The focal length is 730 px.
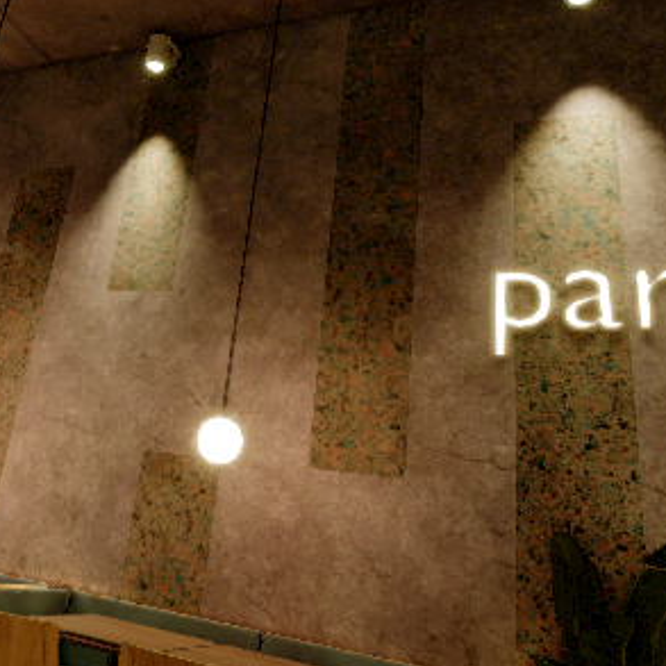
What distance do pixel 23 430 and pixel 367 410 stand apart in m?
2.22

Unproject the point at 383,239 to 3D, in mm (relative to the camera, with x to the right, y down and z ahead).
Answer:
(257, -552, 4264)

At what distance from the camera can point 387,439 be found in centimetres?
393

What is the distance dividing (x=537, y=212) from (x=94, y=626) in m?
2.96

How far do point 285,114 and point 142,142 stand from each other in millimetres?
1086

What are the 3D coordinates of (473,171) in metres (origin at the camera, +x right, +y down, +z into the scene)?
(0.76, -0.93, 4.25)

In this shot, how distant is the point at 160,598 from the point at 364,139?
289 centimetres

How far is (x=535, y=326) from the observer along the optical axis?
390cm

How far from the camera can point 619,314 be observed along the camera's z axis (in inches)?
151

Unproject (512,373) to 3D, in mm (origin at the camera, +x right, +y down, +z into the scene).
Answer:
(840, 173, 3876)

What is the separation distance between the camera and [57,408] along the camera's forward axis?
4489 mm

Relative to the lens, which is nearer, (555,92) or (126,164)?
(555,92)

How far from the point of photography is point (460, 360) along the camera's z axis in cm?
396

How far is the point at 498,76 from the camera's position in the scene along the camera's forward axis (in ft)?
14.4

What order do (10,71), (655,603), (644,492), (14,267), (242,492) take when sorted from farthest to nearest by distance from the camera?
(10,71) > (14,267) > (242,492) > (644,492) > (655,603)

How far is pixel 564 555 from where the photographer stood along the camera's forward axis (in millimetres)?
3355

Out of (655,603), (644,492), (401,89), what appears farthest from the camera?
(401,89)

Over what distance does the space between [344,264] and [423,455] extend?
114 centimetres

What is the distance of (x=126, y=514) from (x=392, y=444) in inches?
61.5

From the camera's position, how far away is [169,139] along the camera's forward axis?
16.1 feet

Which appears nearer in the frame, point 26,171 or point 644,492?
point 644,492

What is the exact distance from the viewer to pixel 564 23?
4375mm

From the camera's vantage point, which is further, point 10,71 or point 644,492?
point 10,71
